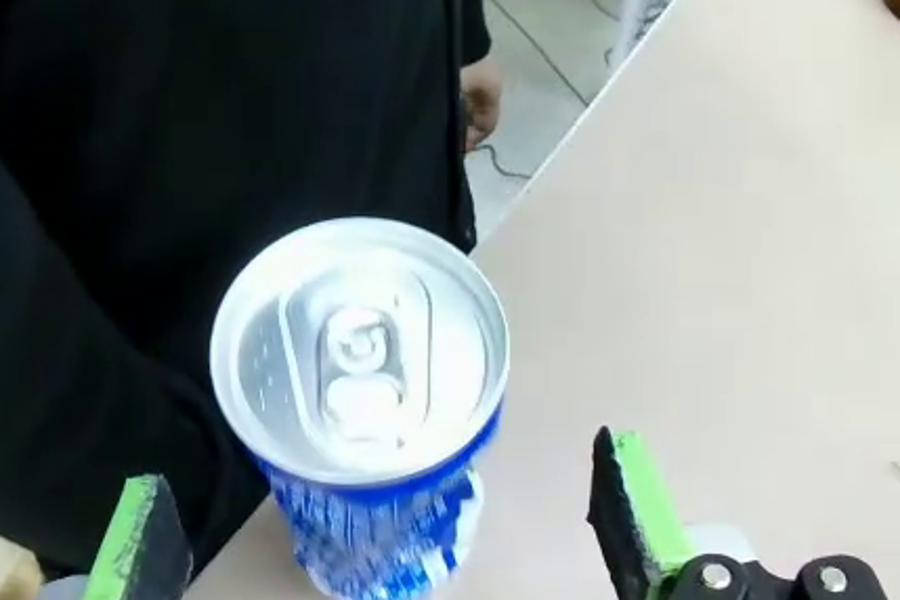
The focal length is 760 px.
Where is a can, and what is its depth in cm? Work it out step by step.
Location: (357, 334)
Edges: (260, 463), (506, 340)
Size in the image = √((506 - 260)² + (463 - 340)²) = 275 px
Physical size ≈ 4.6 cm
Distance = focal length × physical size / size in the image = 760 × 4.6 / 275 = 12.7 cm
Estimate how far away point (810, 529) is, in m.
0.218
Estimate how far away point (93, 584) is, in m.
0.105
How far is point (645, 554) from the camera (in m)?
0.102
